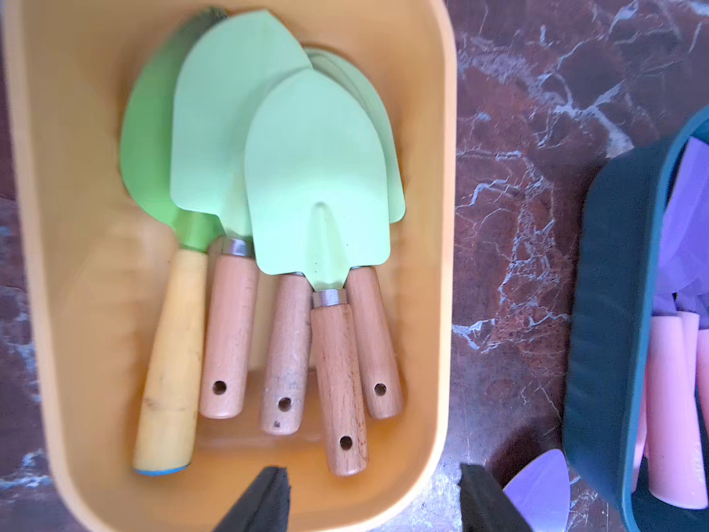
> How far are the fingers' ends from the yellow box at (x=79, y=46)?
7.6 inches
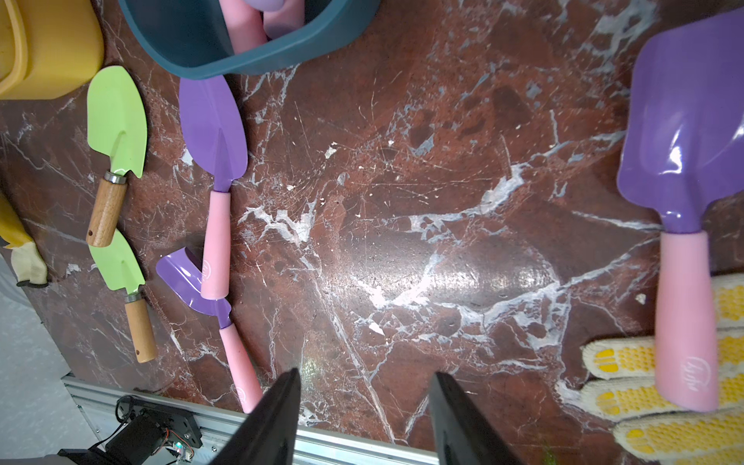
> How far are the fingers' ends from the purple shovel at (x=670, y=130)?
7.8 inches
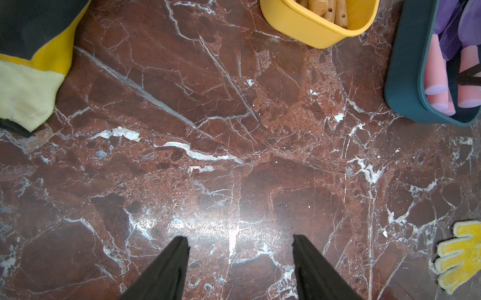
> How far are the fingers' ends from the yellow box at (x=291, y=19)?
10.1 inches
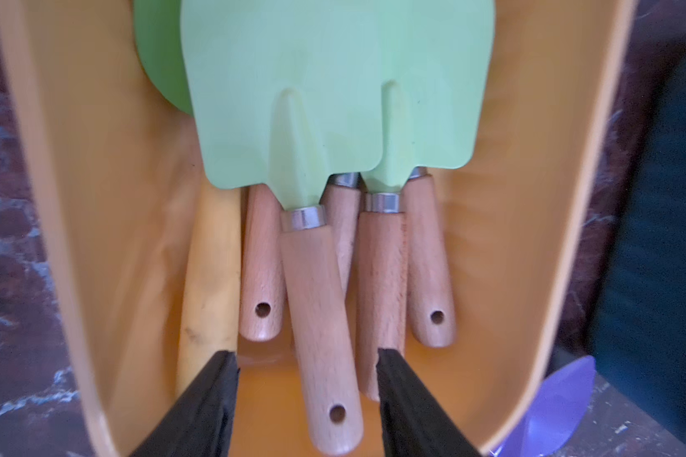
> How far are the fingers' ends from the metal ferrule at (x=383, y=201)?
2.7 inches
